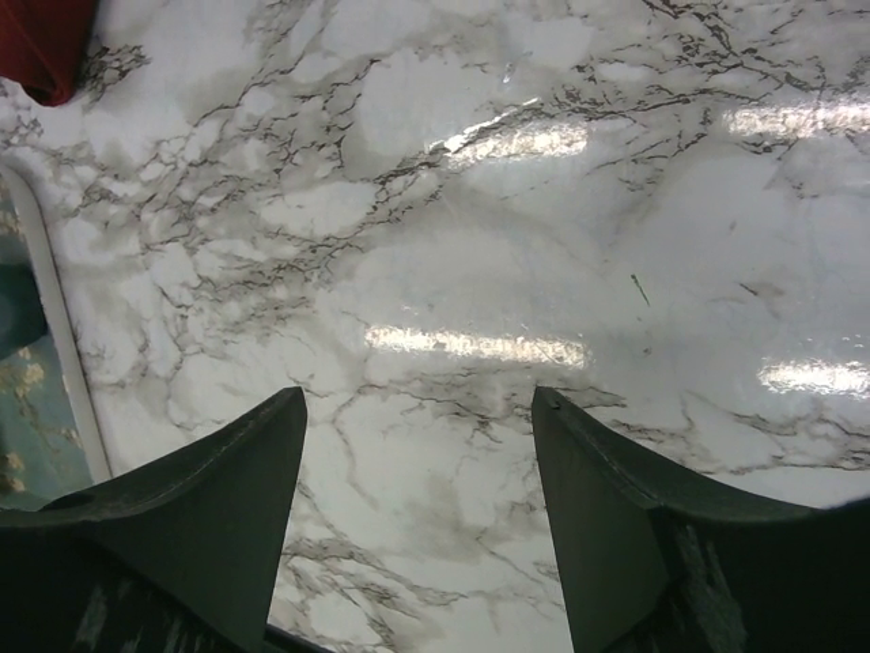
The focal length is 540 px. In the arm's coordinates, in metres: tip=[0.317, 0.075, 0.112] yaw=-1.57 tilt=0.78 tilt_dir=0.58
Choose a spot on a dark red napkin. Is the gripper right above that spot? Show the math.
Dark red napkin: at (44, 33)
Going straight down, the gripper lands at: (531, 325)
Gap right in the picture ≈ -0.267 m
Gap up in the picture ≈ 0.145 m
Picture right, in the arm's axes = (cos(yaw), sin(yaw)) = (cos(-1.57), sin(-1.57)) = (0.001, -1.000)
Picture up, in the arm's axes = (-sin(yaw), cos(yaw)) = (1.000, 0.001)
Move = gap right × picture right + gap up × picture up = -0.267 × (0.001, -1.000) + 0.145 × (1.000, 0.001) = (0.145, 0.267) m
New position = tip + move = (0.317, 0.075) + (0.145, 0.267) = (0.462, 0.342) m
Distance to move = √(0.145² + 0.267²) = 0.304 m
Lined up (within 0.02 m)? 0.304 ≥ 0.02, so no
